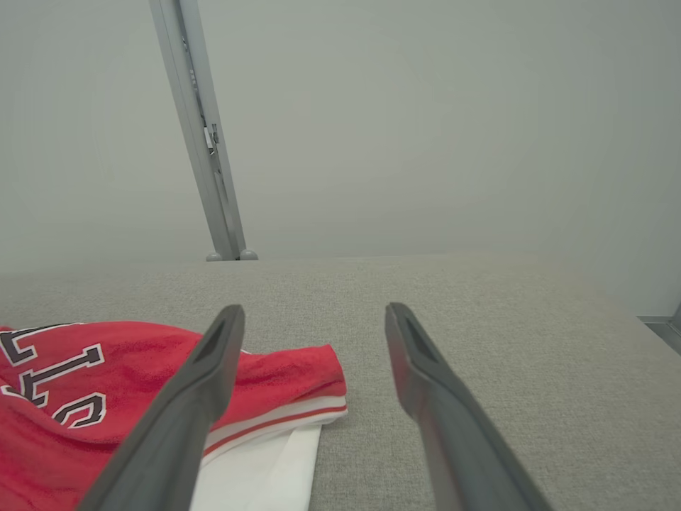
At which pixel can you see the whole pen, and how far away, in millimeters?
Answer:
I can't spot any whole pen.
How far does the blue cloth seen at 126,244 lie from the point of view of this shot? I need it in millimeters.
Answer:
There isn't a blue cloth in this view.
Range to the garment seen at 33,397? I need it in millimeters.
Answer:
195mm
What's the distance to the spot at pixel 478,18 from the camera position? I need it in millimeters.
Answer:
568mm
If I'm looking through this camera, how far away is the spot at pixel 674,237? I need it in millimeters.
Answer:
709mm
